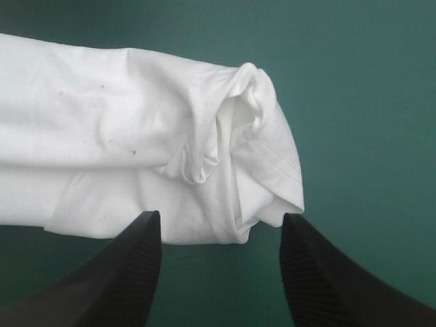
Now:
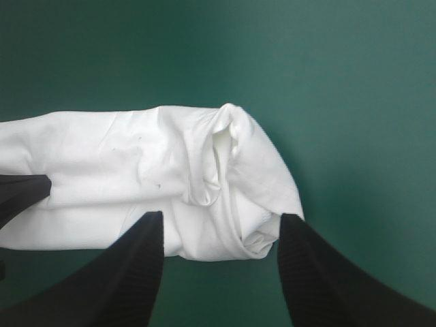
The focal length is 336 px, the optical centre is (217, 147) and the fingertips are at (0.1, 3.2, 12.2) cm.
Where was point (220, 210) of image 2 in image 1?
[214, 190]
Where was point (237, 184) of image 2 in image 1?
[244, 162]
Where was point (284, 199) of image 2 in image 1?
[290, 182]
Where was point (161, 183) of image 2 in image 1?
[137, 150]
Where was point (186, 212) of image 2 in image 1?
[159, 187]
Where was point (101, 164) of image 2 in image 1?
[34, 112]
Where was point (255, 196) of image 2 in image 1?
[263, 177]
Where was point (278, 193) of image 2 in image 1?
[286, 175]
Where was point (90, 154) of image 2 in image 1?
[16, 96]
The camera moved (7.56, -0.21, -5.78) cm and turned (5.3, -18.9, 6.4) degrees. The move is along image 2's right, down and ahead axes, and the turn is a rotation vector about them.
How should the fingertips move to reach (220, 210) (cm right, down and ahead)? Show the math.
Match in image 1: (214, 190)
Lens distortion: small
Without the rotation = (214, 190) rotated by (-5.3, 18.9, -6.4) degrees = (337, 219)
Shift in x = 337 - 220 = 117 px
Pixels from centre = 337 - 217 = 120 px
Depth = (focal length * move right - pixels from centre * move ahead) / shift = (336 * 7.56 - 120 * (-5.78)) / 117 = (2540.16 - (-693.6)) / 117 = 3233.76 / 117 = 27.6 cm
Right of the camera = (x - centre x) * depth / focal length = (220 - 217) * 27.6 / 336 = 0.2 cm
Down from the camera = (y - centre y) * depth / focal length = (210 - 147) * 27.6 / 336 = 5.2 cm
Offset = (right, down, depth) - fingertips = (0.2, 5.2, 27.6) - (0.1, 3.2, 12.2) = (0.1, 2.0, 15.4) cm
If I closed now, would that point be between the fingertips? no
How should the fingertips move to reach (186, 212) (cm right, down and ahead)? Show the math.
Match in image 1: (159, 187)
Lens distortion: small
Without the rotation = (159, 187) rotated by (-5.3, 18.9, -6.4) degrees = (277, 219)
Shift in x = 277 - 186 = 91 px
Pixels from centre = 277 - 217 = 60 px
Depth = (focal length * move right - pixels from centre * move ahead) / shift = (336 * 7.56 - 60 * (-5.78)) / 91 = (2540.16 - (-346.8)) / 91 = 2886.96 / 91 = 31.7 cm
Right of the camera = (x - centre x) * depth / focal length = (186 - 217) * 31.7 / 336 = -2.9 cm
Down from the camera = (y - centre y) * depth / focal length = (212 - 147) * 31.7 / 336 = 6.1 cm
Offset = (right, down, depth) - fingertips = (-2.9, 6.1, 31.7) - (0.1, 3.2, 12.2) = (-3.0, 2.9, 19.5) cm
If I closed now, would that point be between the fingertips? no
